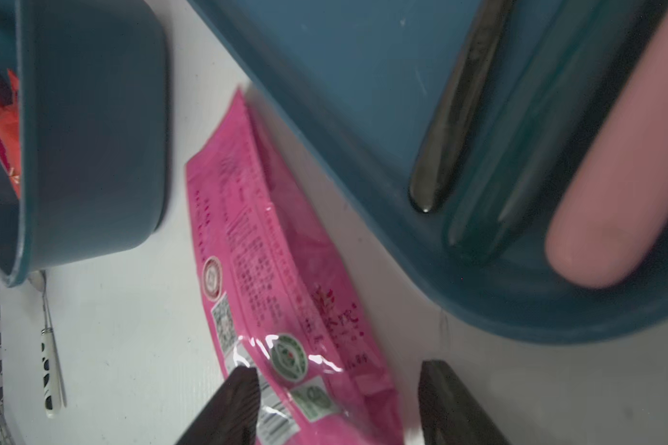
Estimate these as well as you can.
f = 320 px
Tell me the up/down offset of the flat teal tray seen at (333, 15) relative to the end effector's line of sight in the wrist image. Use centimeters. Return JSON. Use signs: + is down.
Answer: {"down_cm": -8.7}
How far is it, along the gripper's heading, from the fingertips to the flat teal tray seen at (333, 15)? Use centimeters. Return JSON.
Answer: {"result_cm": 6.5}
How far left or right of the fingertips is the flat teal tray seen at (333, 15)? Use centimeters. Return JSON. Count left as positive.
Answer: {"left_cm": -0.5}
